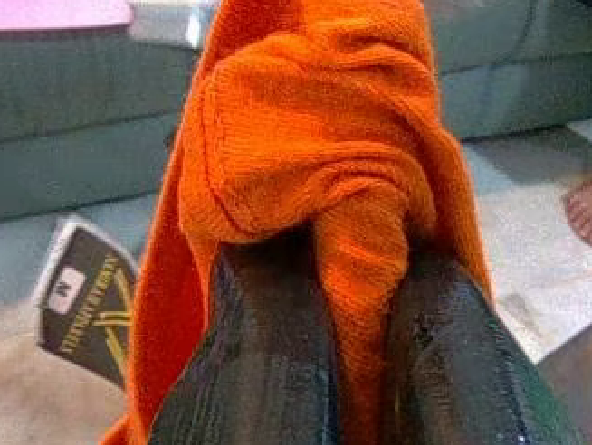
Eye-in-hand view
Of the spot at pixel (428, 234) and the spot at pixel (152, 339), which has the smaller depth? The spot at pixel (428, 234).
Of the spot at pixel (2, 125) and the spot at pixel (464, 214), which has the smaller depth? The spot at pixel (464, 214).
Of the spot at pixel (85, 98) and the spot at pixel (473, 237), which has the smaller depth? The spot at pixel (473, 237).
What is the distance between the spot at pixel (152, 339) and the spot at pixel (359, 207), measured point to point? About 4.9 cm.
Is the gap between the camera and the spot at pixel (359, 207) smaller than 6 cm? No.
